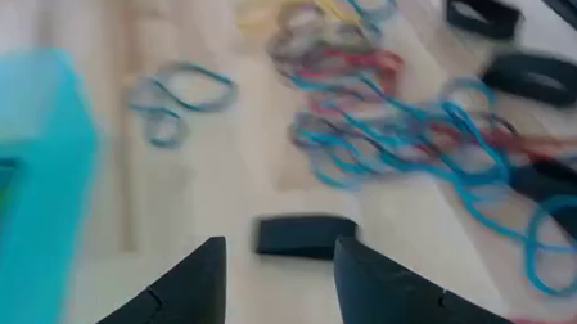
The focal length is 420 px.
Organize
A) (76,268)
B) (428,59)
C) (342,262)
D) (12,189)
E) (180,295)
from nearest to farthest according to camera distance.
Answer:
(180,295)
(342,262)
(76,268)
(12,189)
(428,59)

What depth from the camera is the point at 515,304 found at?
0.20m

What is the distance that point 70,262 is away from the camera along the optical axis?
9.13 inches

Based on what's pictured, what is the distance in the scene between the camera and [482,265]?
0.22 m

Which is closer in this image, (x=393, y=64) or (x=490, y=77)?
(x=490, y=77)

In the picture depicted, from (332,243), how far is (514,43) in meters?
0.21

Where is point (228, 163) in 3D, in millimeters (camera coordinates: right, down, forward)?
(-40, 1, 267)

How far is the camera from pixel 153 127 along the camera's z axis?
29.1 centimetres

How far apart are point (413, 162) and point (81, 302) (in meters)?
0.21

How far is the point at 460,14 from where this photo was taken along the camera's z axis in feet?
1.04

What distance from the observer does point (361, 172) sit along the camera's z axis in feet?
0.84

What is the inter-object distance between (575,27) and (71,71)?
33.8 centimetres

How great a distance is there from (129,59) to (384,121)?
0.21 metres

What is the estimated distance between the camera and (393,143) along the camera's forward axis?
26.4 centimetres

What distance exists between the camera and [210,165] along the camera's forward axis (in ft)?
0.88

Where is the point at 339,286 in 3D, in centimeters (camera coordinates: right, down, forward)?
(1.2, 3.0, 10.1)

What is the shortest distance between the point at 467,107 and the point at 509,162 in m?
0.05

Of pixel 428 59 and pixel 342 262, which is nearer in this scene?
pixel 342 262

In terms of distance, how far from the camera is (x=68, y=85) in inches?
9.53

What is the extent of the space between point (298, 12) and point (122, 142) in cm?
17.9

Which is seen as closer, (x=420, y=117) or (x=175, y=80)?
(x=420, y=117)

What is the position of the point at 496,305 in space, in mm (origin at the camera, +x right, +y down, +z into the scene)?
(98, 68, 205)

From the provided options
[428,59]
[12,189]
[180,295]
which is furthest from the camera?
[428,59]
